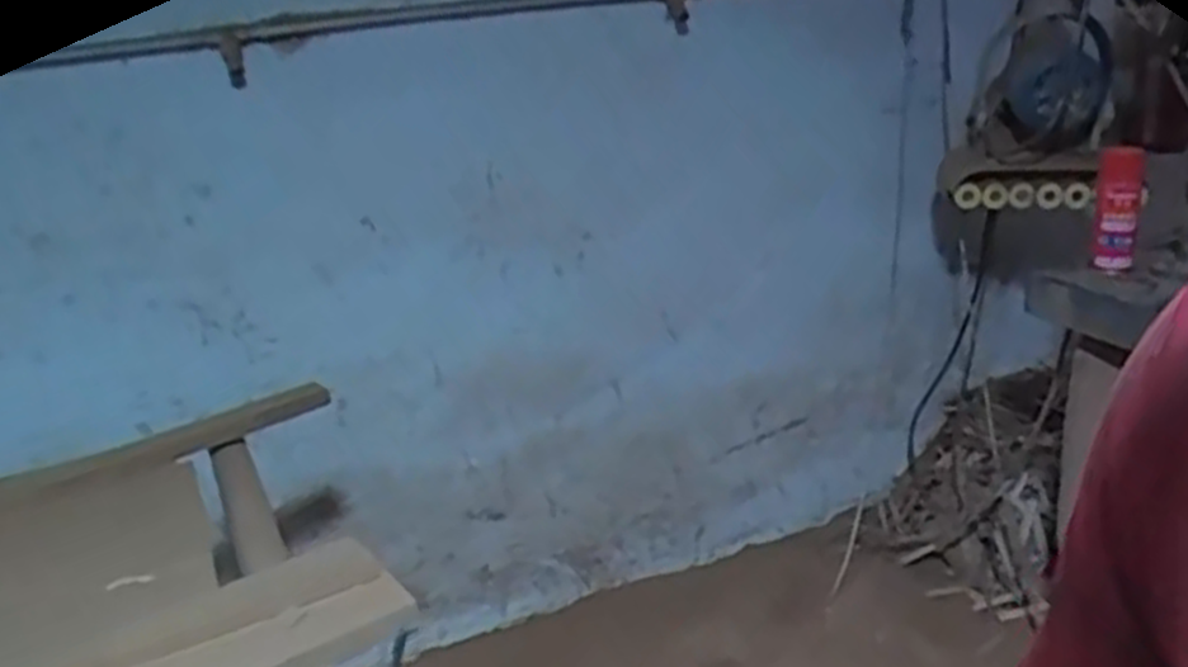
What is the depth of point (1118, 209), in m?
1.605
